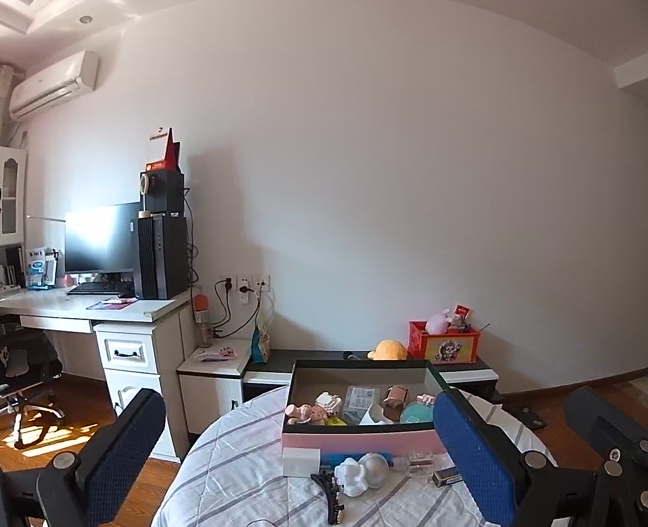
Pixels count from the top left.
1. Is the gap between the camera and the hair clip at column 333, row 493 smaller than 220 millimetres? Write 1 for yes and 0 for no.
0
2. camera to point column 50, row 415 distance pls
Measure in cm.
124.3 centimetres.
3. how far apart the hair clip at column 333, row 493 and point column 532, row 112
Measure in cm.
220.1 centimetres.
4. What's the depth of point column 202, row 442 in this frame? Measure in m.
0.413 metres.
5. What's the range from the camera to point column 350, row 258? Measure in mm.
1613 millimetres.
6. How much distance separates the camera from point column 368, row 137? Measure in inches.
61.9 inches.
